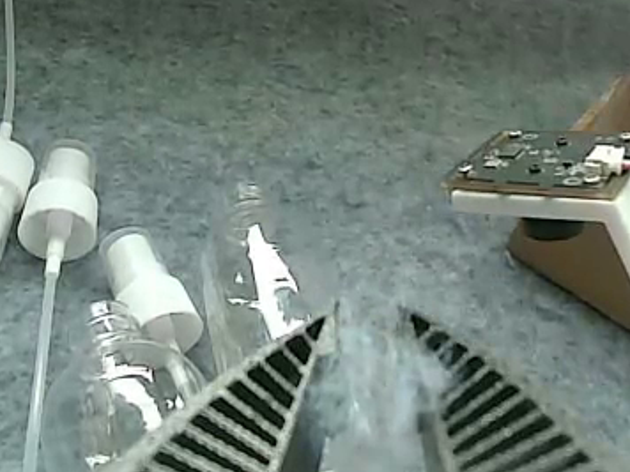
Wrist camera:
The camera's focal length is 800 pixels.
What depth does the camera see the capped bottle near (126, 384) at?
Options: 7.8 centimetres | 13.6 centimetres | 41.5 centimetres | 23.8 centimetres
23.8 centimetres
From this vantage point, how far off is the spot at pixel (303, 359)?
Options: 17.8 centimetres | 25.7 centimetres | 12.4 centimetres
12.4 centimetres
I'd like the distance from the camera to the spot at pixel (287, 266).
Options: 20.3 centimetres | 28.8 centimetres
28.8 centimetres
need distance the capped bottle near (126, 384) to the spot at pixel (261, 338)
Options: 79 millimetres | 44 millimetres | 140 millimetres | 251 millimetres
44 millimetres
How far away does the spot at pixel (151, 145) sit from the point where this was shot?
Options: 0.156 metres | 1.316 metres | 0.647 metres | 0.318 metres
0.318 metres
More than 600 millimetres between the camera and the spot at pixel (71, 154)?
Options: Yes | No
No
